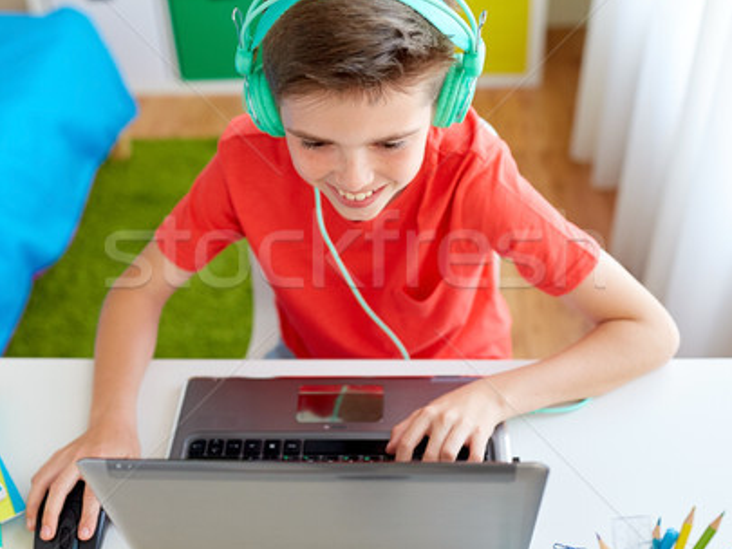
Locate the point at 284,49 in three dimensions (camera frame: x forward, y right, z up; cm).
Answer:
(83, -7, 21)

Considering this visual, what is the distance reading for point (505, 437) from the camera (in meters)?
0.88

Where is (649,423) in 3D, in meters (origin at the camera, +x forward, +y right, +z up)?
(0.90, 0.28, -0.15)

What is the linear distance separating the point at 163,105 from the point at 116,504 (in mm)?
2215

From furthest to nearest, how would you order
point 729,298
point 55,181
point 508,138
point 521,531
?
point 508,138 → point 55,181 → point 729,298 → point 521,531

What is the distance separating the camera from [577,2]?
114 inches

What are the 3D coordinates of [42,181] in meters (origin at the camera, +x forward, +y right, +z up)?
(1.94, -0.69, 0.20)

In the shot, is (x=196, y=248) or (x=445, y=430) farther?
(x=196, y=248)

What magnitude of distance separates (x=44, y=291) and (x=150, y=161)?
546 mm

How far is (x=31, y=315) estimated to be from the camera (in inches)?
80.7

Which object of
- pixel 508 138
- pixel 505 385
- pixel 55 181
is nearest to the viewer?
pixel 505 385

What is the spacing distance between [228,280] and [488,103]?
1006 millimetres

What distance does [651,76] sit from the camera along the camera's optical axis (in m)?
1.89

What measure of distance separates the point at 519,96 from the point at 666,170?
862mm

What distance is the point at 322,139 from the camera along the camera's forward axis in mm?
877

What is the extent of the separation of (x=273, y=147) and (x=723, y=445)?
564 mm

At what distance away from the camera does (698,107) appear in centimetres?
166

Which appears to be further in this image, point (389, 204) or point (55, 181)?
point (55, 181)

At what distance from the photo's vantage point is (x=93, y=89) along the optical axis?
2188 mm

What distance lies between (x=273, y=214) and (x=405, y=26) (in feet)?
1.09

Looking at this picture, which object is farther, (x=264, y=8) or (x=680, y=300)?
(x=680, y=300)

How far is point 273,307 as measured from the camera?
123 centimetres

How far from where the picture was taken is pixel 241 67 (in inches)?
33.4
